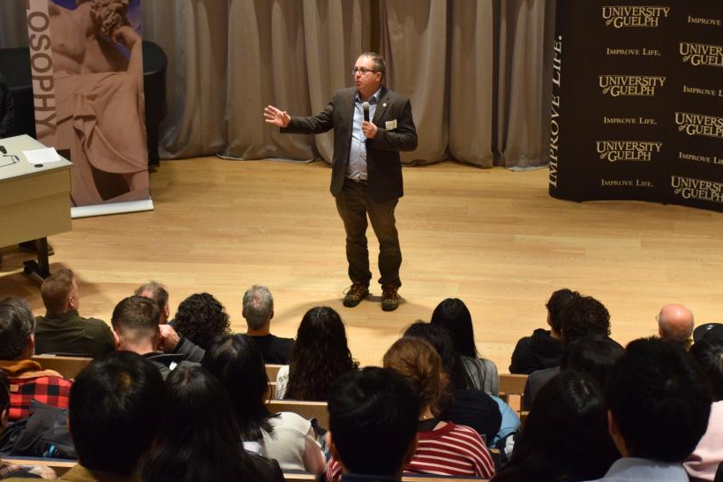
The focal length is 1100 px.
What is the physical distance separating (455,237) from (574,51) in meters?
1.64

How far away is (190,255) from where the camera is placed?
7143 mm

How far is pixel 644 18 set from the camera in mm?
7616

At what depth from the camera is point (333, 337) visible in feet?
13.5

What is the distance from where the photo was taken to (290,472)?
3267mm

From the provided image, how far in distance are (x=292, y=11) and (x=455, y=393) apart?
5669 millimetres

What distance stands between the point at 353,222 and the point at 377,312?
544mm

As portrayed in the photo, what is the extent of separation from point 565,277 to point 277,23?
353 centimetres

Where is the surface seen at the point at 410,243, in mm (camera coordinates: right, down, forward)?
(323, 14, 7331)

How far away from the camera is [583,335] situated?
450 cm

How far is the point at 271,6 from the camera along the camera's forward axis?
893 centimetres

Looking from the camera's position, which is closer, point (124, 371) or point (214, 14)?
point (124, 371)

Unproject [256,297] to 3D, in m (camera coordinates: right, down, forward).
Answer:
(-0.45, 0.24, 4.68)

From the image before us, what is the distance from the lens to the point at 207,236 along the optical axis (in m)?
7.47

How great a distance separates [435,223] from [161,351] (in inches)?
139

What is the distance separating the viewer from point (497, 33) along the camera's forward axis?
29.0ft

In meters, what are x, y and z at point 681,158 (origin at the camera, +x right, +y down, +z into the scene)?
(2.30, -0.59, 7.86)

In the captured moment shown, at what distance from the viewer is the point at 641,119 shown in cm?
788

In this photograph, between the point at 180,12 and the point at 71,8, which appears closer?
the point at 71,8

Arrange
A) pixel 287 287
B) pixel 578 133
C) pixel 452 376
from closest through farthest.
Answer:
pixel 452 376
pixel 287 287
pixel 578 133

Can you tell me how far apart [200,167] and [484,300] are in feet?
11.1

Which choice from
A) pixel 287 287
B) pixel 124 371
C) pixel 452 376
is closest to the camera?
pixel 124 371

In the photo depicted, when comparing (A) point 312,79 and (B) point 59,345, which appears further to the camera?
(A) point 312,79
